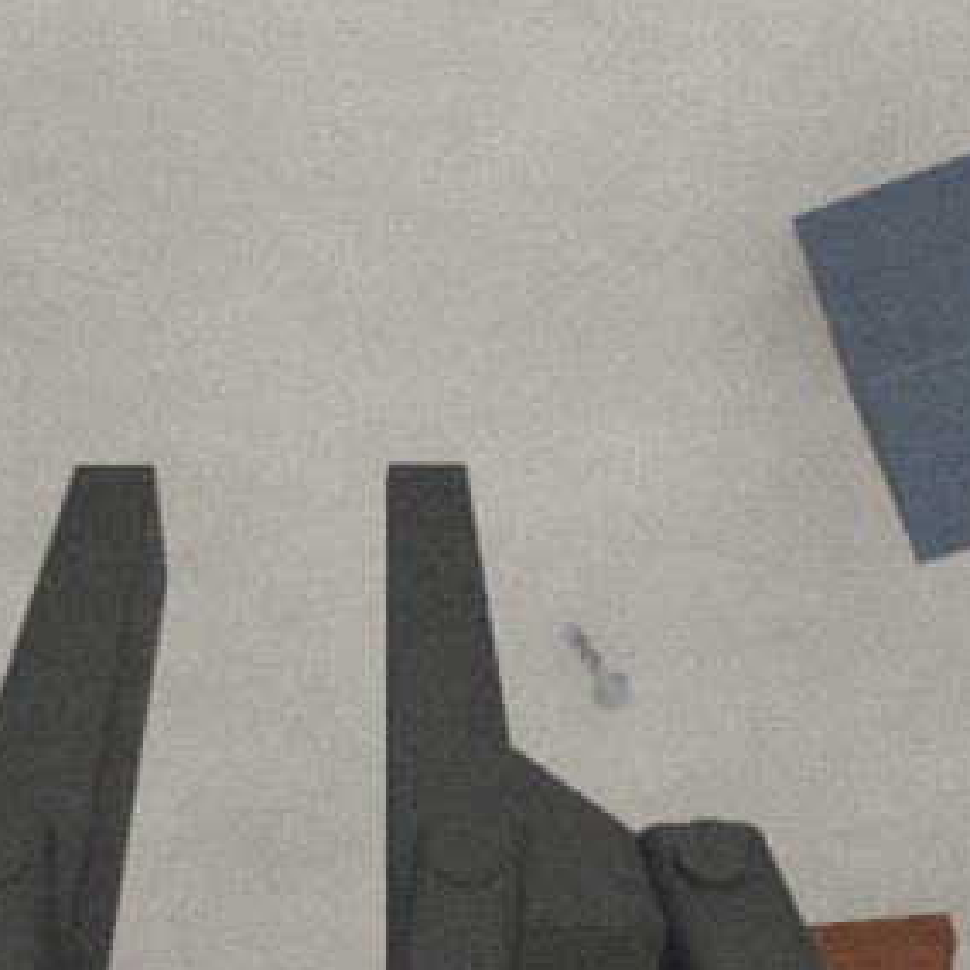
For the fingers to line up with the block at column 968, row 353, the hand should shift 85 millimeters to the right.
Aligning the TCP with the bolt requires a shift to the right.
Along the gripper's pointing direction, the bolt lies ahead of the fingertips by 103 millimeters.
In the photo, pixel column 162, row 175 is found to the left of the gripper.
